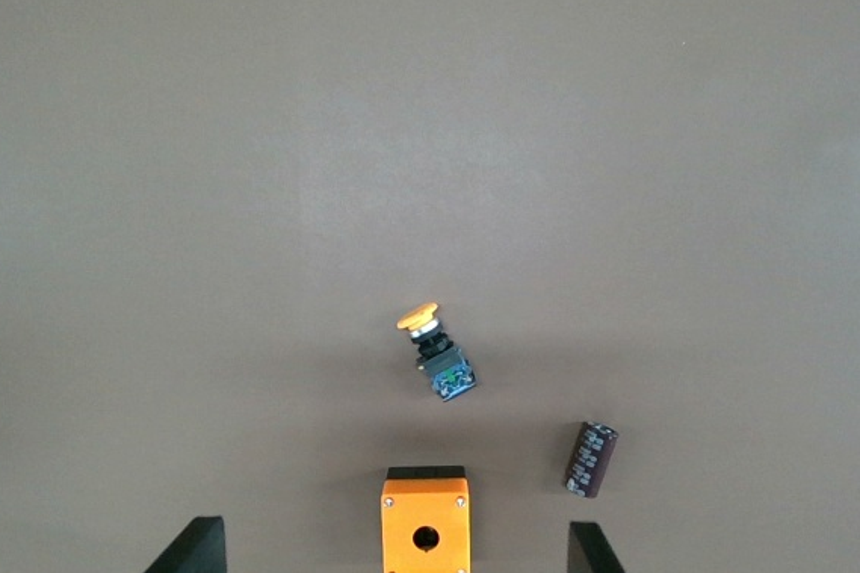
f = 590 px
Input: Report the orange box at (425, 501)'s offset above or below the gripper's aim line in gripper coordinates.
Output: Down by 0.122 m.
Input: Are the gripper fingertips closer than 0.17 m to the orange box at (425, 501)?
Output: Nope.
